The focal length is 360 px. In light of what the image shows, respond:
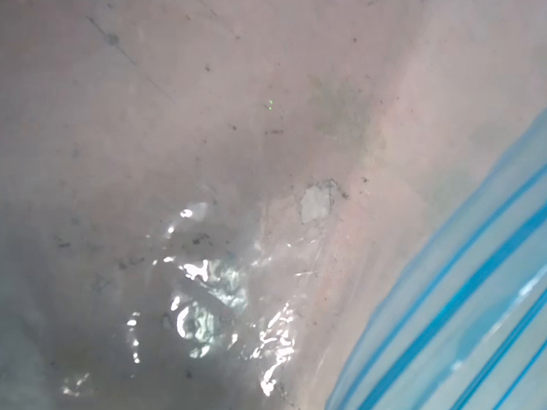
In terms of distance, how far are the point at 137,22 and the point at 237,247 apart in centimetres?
6.6

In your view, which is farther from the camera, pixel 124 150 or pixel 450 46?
pixel 450 46

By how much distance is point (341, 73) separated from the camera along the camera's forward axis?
12.9cm

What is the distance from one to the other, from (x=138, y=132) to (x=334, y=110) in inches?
2.44

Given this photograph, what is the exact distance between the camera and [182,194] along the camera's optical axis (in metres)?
0.12

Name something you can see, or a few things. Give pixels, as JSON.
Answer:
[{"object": "blue strip", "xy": [539, 280]}]

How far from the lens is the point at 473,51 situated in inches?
5.57

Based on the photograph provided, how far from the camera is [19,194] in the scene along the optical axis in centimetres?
10.7

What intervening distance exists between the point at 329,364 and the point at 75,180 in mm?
95

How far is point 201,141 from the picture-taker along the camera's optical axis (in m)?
0.12

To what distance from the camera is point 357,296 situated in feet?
0.41

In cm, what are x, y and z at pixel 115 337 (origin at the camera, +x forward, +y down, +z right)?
(10.8, 3.7, -4.6)

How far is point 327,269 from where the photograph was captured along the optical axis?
123 millimetres

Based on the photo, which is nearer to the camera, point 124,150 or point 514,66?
point 124,150

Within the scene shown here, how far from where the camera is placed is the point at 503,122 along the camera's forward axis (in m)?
0.14

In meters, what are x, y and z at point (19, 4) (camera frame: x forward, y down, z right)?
(0.112, -0.047, -0.064)

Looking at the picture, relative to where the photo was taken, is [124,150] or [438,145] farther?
[438,145]

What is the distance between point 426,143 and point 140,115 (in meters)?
0.10
